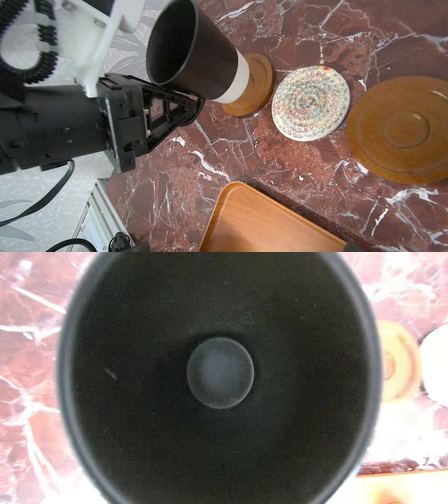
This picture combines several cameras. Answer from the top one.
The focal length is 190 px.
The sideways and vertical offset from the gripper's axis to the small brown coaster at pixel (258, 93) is 2.8 centimeters to the right and 1.0 centimeters up.
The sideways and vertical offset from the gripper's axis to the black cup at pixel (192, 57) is 4.6 centimeters to the left and 7.1 centimeters up.
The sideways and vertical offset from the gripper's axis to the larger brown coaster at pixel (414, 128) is 18.3 centimeters to the right and 0.7 centimeters up.
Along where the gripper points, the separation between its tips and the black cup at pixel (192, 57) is 13.8 centimeters.
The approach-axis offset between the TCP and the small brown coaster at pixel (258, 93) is 25.4 centimeters.
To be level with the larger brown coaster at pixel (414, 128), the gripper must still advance 12.2 centimeters.
